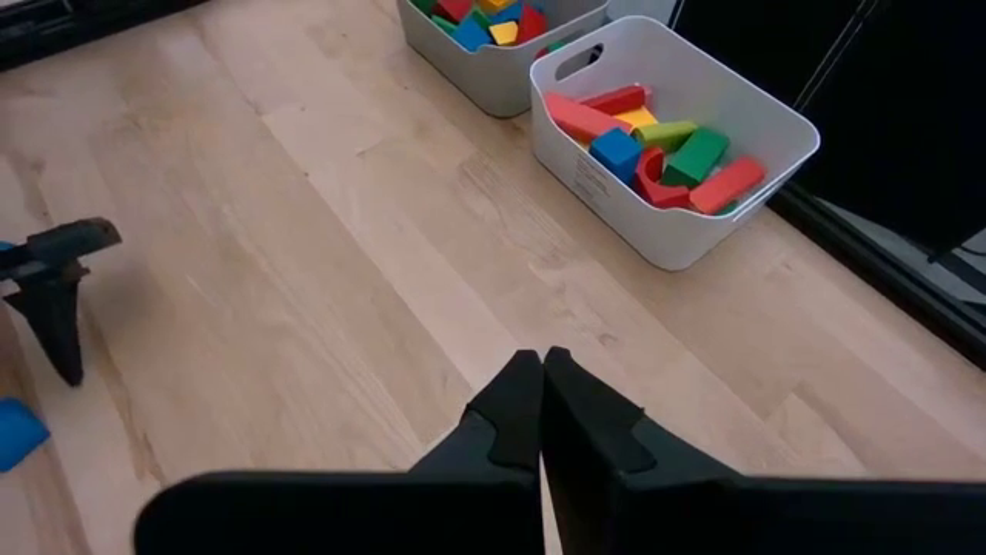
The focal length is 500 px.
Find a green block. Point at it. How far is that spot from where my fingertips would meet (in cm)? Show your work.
Where the fingertips would meet: at (544, 366), depth ≈ 10.9 cm
Green block: at (694, 162), depth ≈ 41.1 cm
Forward = object depth − fingertip depth = 41.1 − 10.9 = 30.2 cm
Right of the fingertips ≈ 15.3 cm
Down from the fingertips ≈ -11.6 cm
Distance = √(forward² + right² + down²) = √(30.2² + 15.3² + (-11.6)²) = 35.8 cm
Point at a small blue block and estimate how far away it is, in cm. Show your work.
Location: (613, 148)
Edges: (600, 135), (636, 167)
Size in the image = √((636 − 600)² + (167 − 135)²) = 48 px
True size ≈ 3.6 cm
Distance = focal length × true size ÷ size in the image = 500 × 3.6 ÷ 48 = 37.5 cm
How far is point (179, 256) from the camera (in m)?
0.396
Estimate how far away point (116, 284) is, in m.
0.382
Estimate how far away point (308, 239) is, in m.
0.407
